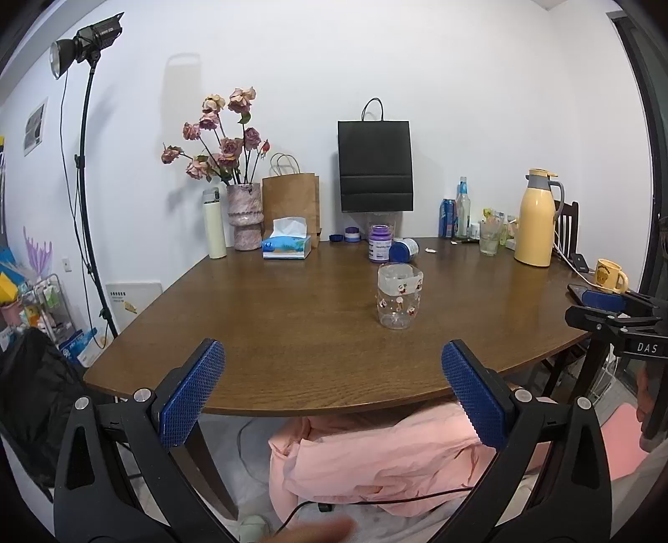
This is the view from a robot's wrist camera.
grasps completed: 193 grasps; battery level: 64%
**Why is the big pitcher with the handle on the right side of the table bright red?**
The pitcher isn't bright red; it is pale yellow with a grey handle.

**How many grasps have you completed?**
I have completed 193 grasps.

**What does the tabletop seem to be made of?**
Brown wood

**How far away does the purple jar at [380, 244] sit from the point where this was shot in millimetres? Format: JSON**
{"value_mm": 693}

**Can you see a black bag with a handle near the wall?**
Yes, a black bag with a handle is in front of the wall.

